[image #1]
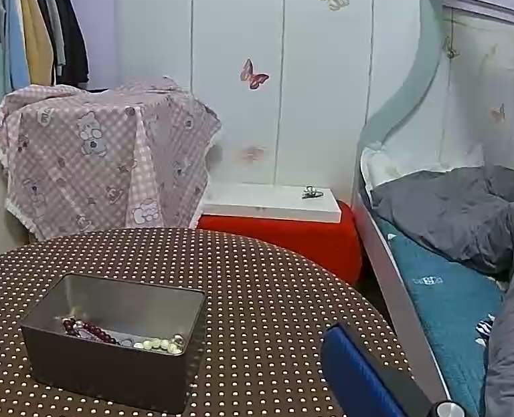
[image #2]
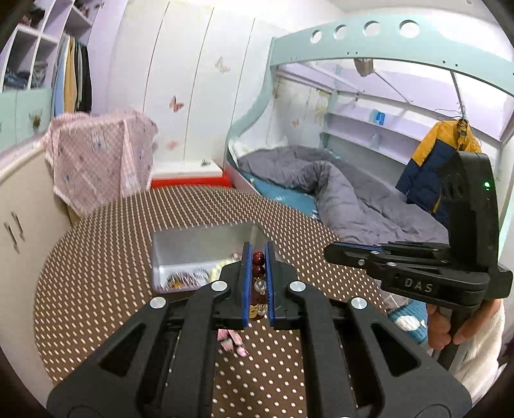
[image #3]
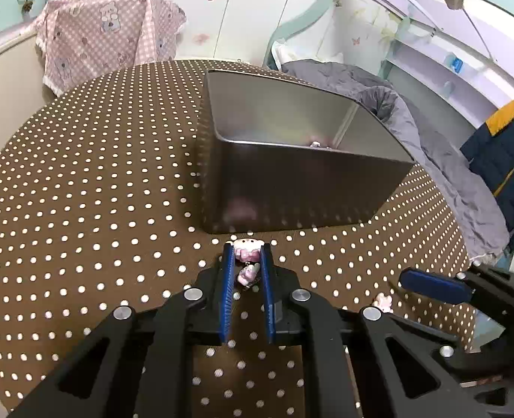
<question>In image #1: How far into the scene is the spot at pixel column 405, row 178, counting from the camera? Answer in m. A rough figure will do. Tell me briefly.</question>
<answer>Maybe 1.6 m.</answer>
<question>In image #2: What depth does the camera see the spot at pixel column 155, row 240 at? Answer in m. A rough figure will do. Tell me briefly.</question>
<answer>Depth: 0.2 m.</answer>
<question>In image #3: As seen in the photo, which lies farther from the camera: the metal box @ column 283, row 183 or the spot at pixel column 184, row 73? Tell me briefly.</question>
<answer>That would be the spot at pixel column 184, row 73.</answer>
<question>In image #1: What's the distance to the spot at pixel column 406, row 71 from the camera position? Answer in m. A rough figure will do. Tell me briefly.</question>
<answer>Roughly 1.7 m.</answer>
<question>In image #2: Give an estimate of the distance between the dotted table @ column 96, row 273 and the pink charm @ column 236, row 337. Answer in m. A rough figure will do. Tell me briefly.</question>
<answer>roughly 0.2 m</answer>
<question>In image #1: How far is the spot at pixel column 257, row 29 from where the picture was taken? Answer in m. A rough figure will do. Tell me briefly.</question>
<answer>About 1.7 m from the camera.</answer>
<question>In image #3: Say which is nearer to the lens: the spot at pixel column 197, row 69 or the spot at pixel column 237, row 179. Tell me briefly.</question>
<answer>It looks like the spot at pixel column 237, row 179 is nearer.</answer>
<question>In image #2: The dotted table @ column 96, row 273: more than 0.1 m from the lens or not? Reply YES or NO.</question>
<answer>YES</answer>
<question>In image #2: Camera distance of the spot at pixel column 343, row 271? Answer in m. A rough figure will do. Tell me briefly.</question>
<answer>It's about 0.3 m away.</answer>
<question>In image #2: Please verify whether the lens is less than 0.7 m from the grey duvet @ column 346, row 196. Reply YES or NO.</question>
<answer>NO</answer>
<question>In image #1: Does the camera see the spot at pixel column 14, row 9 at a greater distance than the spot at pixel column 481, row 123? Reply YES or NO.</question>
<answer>NO</answer>
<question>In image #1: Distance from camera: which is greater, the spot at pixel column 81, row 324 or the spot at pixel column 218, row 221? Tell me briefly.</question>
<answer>The spot at pixel column 218, row 221 is the farther one.</answer>
